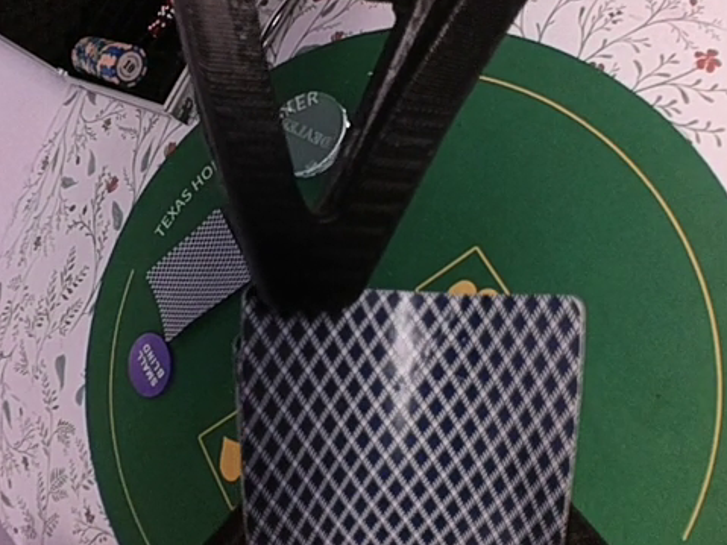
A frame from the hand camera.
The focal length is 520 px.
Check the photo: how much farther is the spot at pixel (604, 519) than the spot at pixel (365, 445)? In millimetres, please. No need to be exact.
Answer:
Approximately 151 mm.
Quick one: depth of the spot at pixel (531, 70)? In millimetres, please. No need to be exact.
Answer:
Looks like 288 mm.
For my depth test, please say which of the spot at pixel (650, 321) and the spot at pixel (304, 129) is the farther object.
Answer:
That would be the spot at pixel (304, 129).
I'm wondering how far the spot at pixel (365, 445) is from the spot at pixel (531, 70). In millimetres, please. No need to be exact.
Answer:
I'd say 280 mm.
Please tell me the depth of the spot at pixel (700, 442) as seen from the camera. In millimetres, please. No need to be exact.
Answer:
About 212 mm from the camera.
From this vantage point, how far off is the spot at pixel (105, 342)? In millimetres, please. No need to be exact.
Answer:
Roughly 388 mm.
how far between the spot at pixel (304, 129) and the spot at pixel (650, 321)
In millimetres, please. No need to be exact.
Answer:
They're about 244 mm apart.
